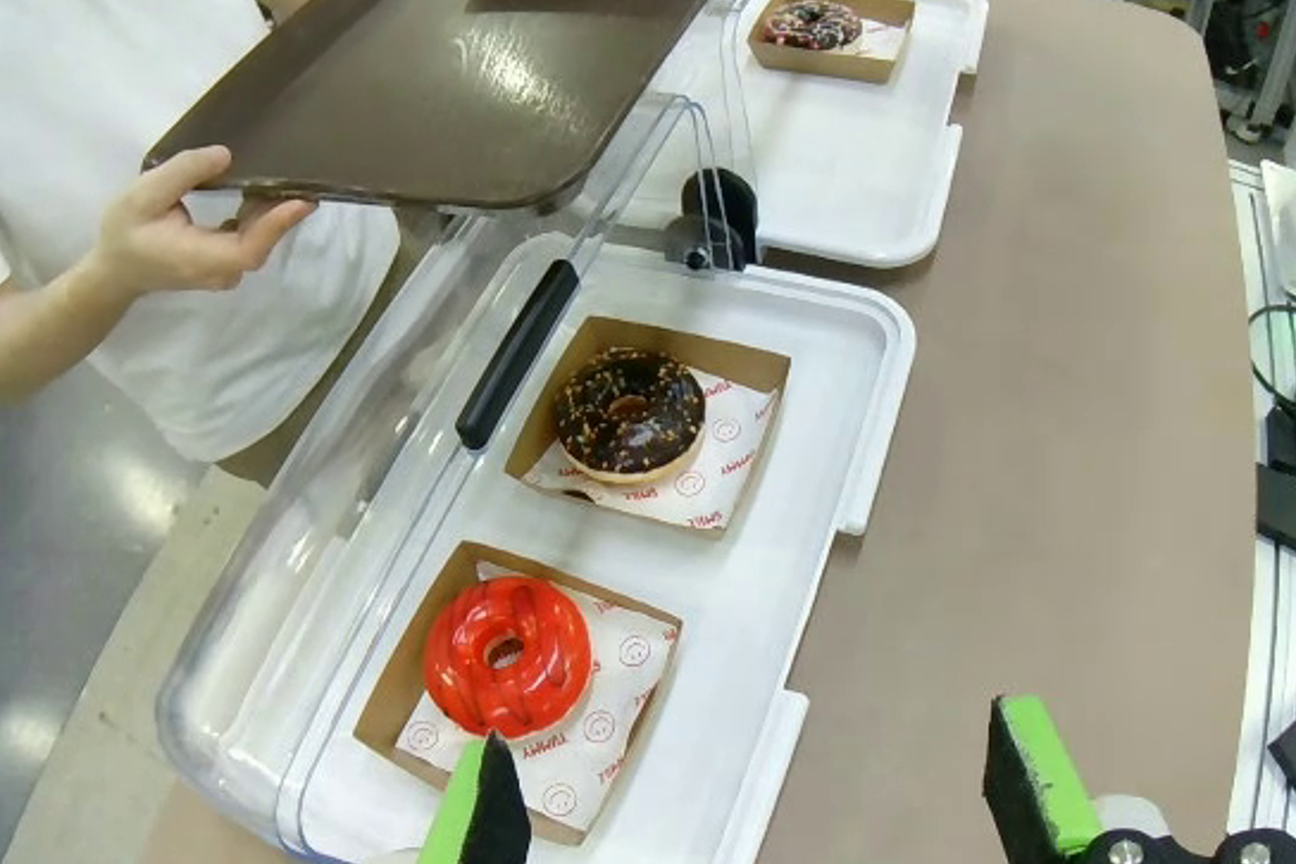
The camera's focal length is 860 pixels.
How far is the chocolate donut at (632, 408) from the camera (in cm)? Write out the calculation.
True size: about 9.2 cm
Opposite edges: (553, 415), (703, 415)
Size in pixels = 703 - 553 = 150 px
Distance = focal length * true size / size in pixels = 860 * 9.2 / 150 = 52.7 cm
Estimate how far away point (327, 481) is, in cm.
33.1
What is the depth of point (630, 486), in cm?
51.2
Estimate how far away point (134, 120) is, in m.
0.486
